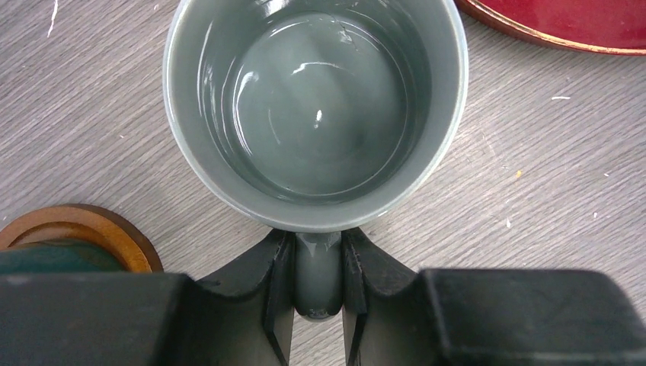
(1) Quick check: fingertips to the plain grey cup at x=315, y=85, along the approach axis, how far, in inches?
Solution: Approx. 1.2 inches.
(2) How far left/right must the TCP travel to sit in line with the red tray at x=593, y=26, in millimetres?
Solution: 150 millimetres to the right.
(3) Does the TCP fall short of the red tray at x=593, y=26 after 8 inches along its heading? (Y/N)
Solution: N.
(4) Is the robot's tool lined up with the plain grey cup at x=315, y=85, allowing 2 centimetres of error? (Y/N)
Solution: N.
